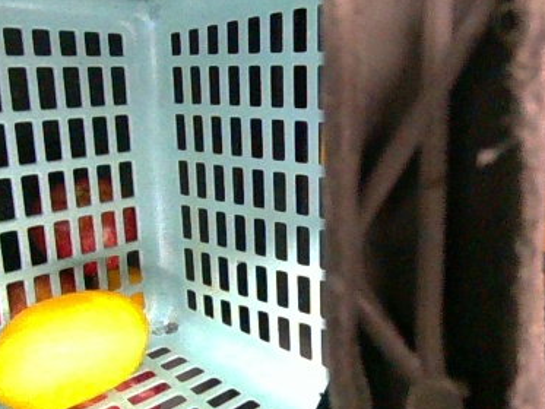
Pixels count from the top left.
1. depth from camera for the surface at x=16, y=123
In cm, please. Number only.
33.2
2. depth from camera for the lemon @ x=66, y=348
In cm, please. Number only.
32.3
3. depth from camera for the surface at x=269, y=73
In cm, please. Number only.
30.6
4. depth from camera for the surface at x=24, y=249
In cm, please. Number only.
34.5
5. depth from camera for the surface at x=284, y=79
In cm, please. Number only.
30.0
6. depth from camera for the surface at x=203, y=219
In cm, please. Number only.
37.4
